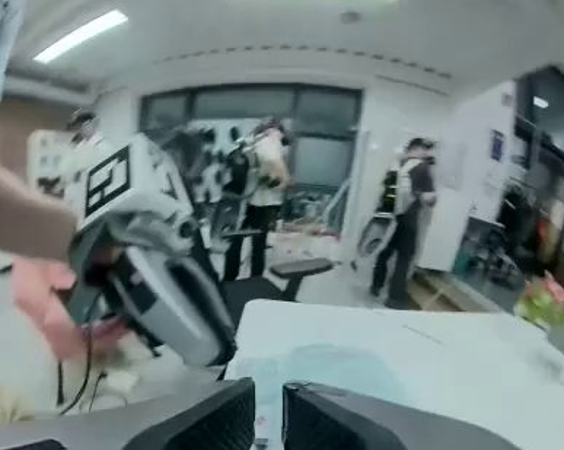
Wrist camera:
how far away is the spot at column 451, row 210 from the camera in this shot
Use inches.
94.7
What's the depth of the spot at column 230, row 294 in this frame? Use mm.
1015
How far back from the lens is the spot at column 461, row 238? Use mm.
2441
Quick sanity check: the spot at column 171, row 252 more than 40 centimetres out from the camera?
no
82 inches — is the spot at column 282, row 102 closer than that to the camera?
no
